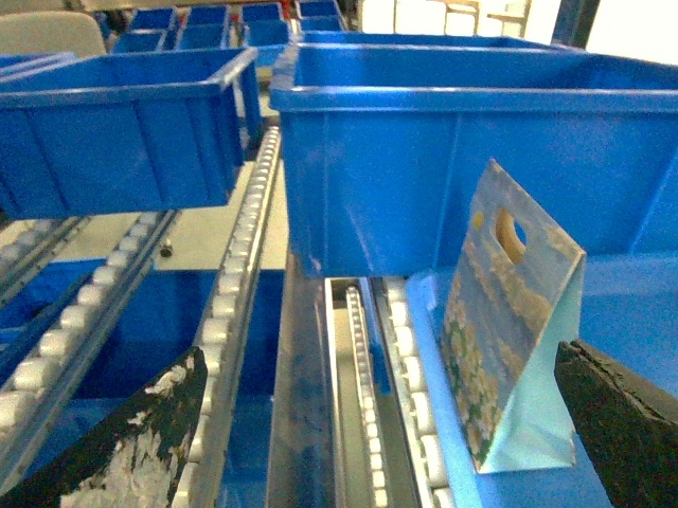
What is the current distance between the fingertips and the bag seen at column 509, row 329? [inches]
roughly 5.9 inches
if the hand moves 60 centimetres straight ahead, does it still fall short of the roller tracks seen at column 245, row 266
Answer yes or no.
no
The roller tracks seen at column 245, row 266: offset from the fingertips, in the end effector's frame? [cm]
The gripper should go 12.7 centimetres to the left, 18.1 centimetres down and 34.2 centimetres forward.
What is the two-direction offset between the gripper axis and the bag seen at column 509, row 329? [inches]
Aligning the claw with the bag seen at column 509, row 329 in the end effector's frame takes 3.0 inches to the right and 3.0 inches down.
